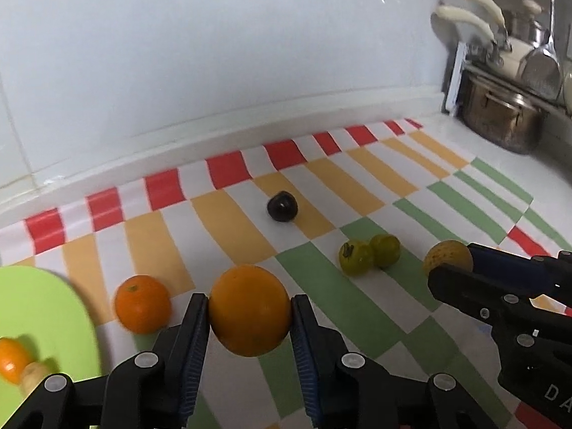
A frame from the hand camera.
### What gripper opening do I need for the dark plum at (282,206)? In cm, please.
2.8 cm

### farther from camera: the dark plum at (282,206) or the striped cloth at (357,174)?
the striped cloth

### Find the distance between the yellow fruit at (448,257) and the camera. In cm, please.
13.8 cm

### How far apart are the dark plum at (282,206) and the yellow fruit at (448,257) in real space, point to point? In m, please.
0.158 m

